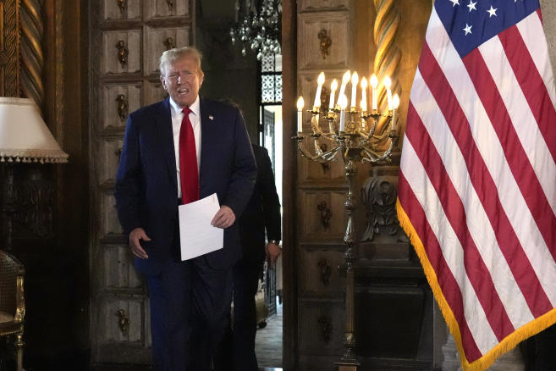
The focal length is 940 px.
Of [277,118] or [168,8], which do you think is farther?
[277,118]

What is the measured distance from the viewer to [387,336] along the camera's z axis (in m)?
5.41

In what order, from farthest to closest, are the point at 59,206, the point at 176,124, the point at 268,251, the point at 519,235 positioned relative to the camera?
the point at 59,206 → the point at 268,251 → the point at 176,124 → the point at 519,235

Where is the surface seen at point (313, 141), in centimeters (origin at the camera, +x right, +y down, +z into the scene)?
(22, -27, 594)

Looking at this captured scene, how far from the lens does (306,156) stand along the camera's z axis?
15.9ft

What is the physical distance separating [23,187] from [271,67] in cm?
293

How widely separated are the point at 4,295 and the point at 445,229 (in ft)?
9.54

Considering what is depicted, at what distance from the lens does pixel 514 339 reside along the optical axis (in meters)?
3.57

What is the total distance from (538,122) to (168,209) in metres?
1.57

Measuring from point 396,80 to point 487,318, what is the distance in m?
2.20

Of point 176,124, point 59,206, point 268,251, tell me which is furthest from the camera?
point 59,206

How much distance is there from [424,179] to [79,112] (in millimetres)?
3119

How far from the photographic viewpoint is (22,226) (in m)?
5.99

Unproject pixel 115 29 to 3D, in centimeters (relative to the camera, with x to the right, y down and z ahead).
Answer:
(-109, -105, 628)

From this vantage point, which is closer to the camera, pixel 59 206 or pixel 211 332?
pixel 211 332

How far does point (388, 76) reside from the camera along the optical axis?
16.1 ft

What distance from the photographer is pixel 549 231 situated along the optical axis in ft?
11.6

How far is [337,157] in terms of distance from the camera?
5.85 m

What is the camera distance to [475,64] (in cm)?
365

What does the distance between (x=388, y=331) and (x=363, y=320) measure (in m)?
0.16

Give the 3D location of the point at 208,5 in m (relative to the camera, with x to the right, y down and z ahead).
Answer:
(-0.60, -1.56, 8.16)

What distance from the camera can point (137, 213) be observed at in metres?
4.14

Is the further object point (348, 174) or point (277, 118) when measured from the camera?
point (277, 118)
